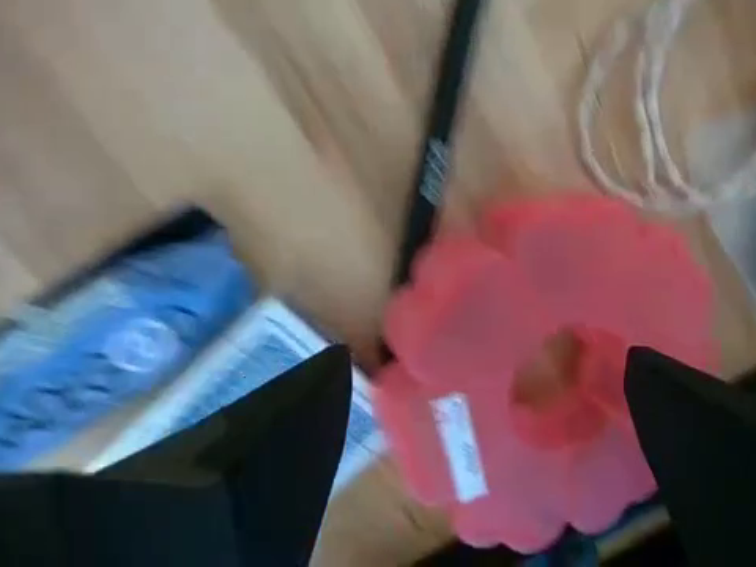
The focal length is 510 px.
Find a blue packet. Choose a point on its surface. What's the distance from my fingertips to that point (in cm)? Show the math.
Where the fingertips would meet: at (496, 372), depth ≈ 10.9 cm
Blue packet: at (109, 336), depth ≈ 15.8 cm
Ahead = object depth − fingertip depth = 15.8 − 10.9 = 4.9 cm
Right of the fingertips ≈ -11.6 cm
Down from the fingertips ≈ -0.2 cm
Straight-line distance = √(ahead² + right² + down²) = √(4.9² + (-11.6)² + (-0.2)²) = 12.6 cm
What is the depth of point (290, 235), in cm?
17.1
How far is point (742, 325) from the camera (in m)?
0.212
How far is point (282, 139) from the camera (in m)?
0.162
